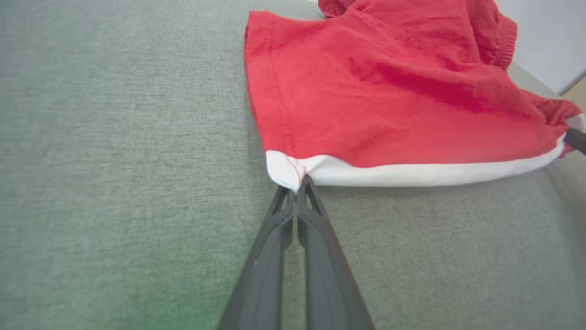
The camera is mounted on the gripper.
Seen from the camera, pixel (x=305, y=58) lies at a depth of 17.3cm.
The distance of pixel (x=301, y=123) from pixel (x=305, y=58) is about 7.3cm.
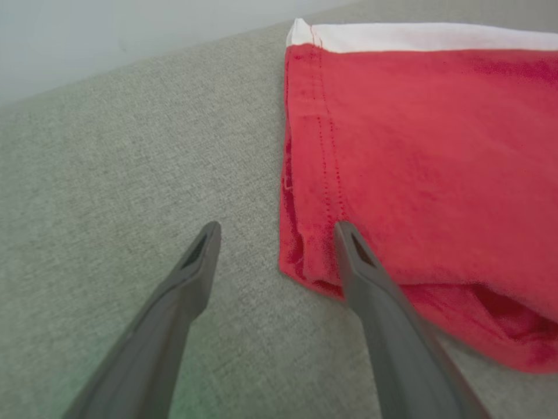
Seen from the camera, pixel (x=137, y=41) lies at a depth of 29.8cm.
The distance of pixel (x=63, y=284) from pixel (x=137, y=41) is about 29.9cm.
